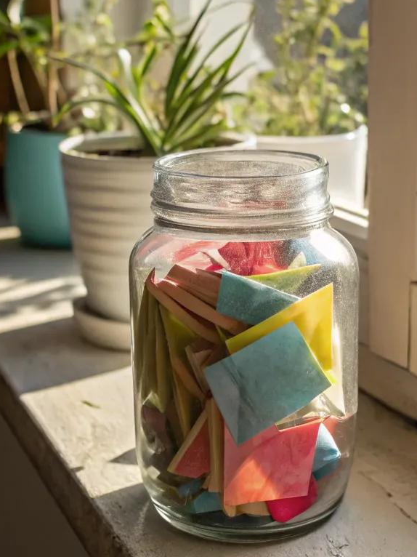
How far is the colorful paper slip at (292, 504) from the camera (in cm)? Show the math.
Opposite edges: (270, 516), (316, 488)
True size ≈ 3.0 cm
Apparent size = √((316 - 270)² + (516 - 488)²) = 54 px
Focal length ≈ 1040 px
Depth = focal length × true size / apparent size = 1040 × 3.0 / 54 = 57.8 cm
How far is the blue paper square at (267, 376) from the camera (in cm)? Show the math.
Opposite edges: (219, 409), (313, 355)
True size ≈ 5.8 cm
Apparent size = √((313 - 219)² + (409 - 355)²) = 108 px
Depth = focal length × true size / apparent size = 1040 × 5.8 / 108 = 55.9 cm
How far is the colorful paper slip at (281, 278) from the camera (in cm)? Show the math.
Opposite edges: (254, 280), (320, 265)
True size ≈ 3.9 cm
Apparent size = √((320 - 254)² + (280 - 265)²) = 68 px
Depth = focal length × true size / apparent size = 1040 × 3.9 / 68 = 59.6 cm
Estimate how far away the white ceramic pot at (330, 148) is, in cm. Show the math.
Opposite edges: (256, 144), (367, 144)
True size ≈ 10.7 cm
Apparent size = 367 - 256 = 111 px
Depth = focal length × true size / apparent size = 1040 × 10.7 / 111 = 100.3 cm
